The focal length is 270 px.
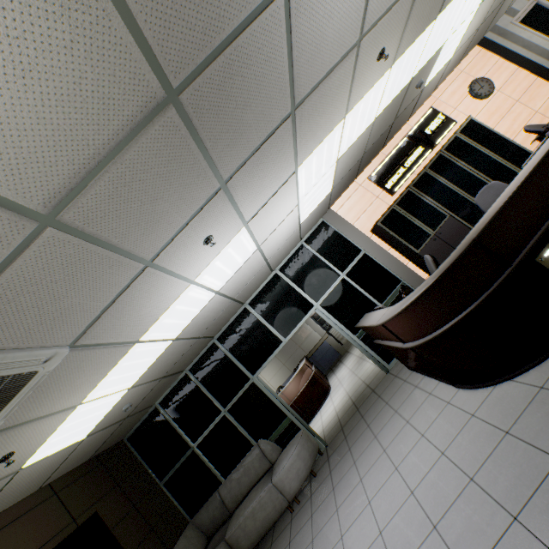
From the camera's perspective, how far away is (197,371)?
6.24 metres

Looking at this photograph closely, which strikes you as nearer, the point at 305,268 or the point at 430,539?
the point at 430,539

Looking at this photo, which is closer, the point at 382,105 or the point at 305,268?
the point at 382,105

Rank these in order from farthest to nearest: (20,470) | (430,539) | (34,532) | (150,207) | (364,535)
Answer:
(34,532) → (20,470) → (364,535) → (430,539) → (150,207)

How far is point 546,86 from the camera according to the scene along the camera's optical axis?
6633 millimetres

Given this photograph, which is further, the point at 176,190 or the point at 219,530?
the point at 219,530

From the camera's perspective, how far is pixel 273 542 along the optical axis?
4.53m

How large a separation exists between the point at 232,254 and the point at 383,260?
385 centimetres

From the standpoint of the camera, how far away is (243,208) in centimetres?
320

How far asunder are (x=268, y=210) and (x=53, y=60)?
282 centimetres

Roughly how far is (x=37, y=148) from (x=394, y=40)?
3.96 metres

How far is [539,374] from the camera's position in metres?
2.52

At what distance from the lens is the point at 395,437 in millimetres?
3771

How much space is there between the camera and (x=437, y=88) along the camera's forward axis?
6941 millimetres

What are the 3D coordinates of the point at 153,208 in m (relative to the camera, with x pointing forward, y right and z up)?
(2.10, -0.92, 0.50)

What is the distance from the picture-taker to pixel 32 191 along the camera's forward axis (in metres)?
1.37

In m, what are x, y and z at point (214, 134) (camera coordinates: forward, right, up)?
(2.07, -0.45, 1.06)

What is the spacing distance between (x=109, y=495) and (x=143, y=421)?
1.42 metres

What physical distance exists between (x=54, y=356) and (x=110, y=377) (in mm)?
1385

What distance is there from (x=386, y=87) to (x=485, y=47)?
5517 millimetres

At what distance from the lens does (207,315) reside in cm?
482

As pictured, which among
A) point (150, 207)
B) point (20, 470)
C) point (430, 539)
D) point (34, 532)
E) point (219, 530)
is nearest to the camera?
point (150, 207)

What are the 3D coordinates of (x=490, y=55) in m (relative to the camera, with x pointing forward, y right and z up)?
(6.96, 5.47, 5.56)
